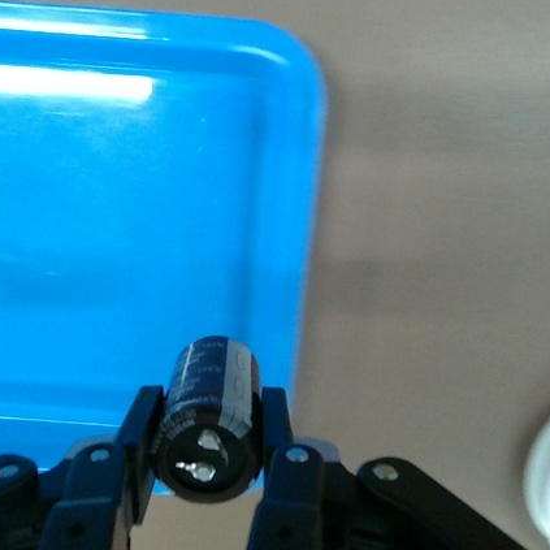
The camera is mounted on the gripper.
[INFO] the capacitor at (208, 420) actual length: 5cm
